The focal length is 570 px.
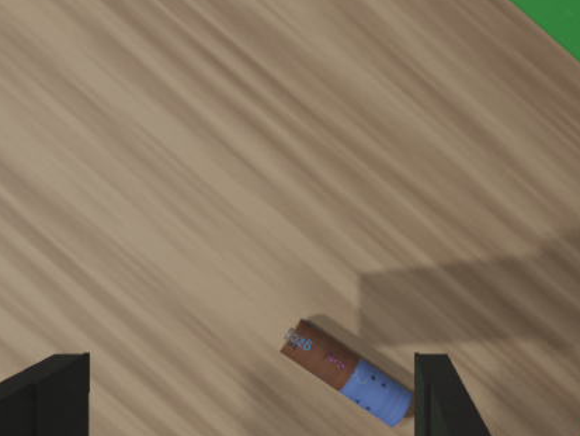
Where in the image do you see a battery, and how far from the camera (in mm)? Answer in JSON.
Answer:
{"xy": [346, 373], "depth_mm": 207}

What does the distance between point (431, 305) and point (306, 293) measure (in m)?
0.048

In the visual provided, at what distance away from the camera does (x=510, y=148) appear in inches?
8.35

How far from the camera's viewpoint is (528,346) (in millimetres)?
215

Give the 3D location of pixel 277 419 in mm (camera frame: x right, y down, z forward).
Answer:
(-4, 77, 225)

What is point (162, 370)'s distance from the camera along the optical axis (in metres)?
0.228

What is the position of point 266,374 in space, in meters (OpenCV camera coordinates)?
(-0.008, 0.060, 0.225)

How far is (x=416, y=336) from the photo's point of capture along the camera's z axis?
219 millimetres

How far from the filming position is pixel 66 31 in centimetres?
22.6

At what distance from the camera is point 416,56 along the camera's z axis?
0.702 ft

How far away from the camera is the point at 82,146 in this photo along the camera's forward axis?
8.95 inches

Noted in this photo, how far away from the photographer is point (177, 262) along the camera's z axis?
0.226 metres
